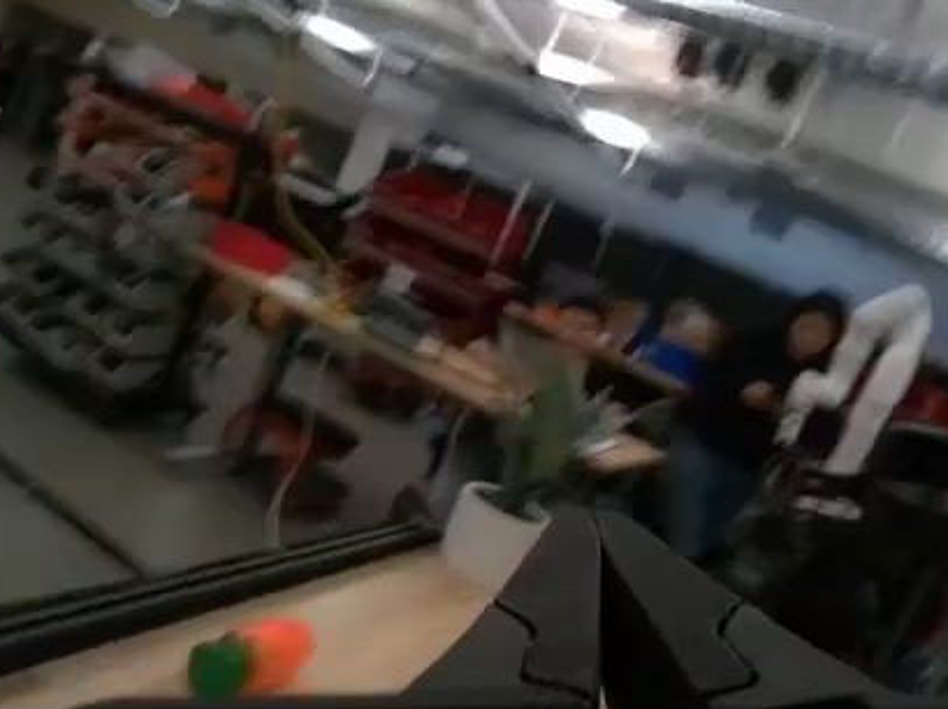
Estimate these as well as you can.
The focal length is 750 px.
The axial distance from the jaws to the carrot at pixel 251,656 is 25.4 cm.
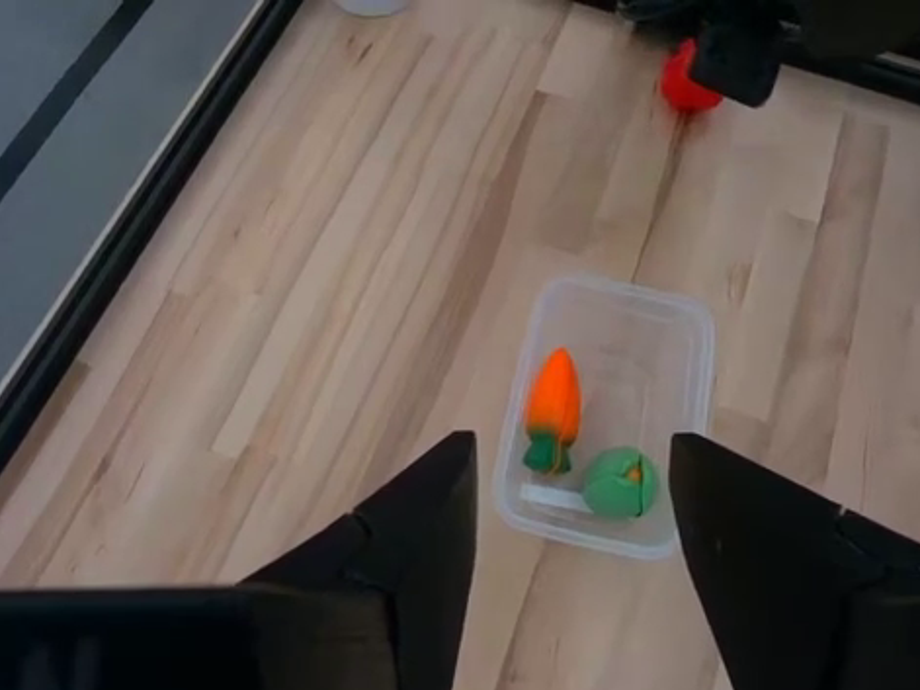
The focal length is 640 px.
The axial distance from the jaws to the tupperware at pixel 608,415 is 34.6 cm.
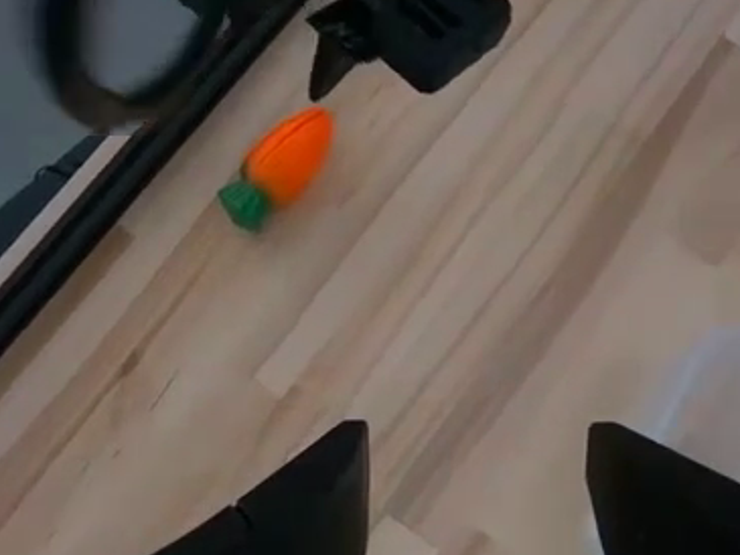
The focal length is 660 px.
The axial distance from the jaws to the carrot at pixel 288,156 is 31.8 cm.
